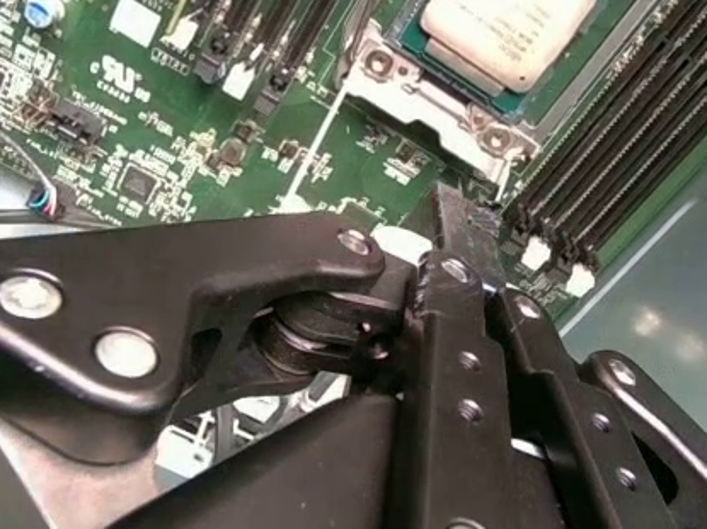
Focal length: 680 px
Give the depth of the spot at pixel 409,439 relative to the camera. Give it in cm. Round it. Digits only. 8
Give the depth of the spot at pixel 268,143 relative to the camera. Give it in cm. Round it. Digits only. 24
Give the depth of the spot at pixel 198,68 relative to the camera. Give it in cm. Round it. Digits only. 21
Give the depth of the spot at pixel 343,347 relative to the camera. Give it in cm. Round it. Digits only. 11
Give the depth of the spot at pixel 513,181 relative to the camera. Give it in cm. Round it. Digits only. 24
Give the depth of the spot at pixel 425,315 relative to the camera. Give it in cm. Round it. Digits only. 10
